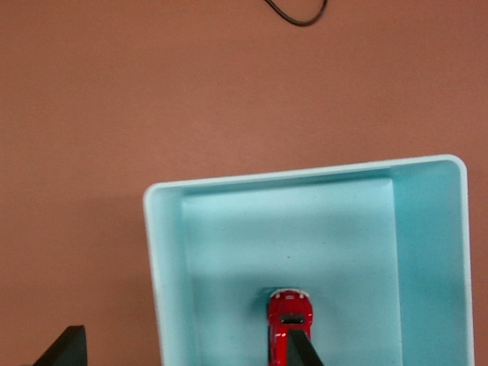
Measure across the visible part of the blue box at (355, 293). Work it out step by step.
Physical span ≈ 24.0 cm
Opposite edges: (155, 302), (470, 288)
Span in pixels = √((470 - 155)² + (302 - 288)²) = 315 px
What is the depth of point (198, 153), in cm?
36.2
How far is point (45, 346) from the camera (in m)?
0.39
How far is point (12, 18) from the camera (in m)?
0.37
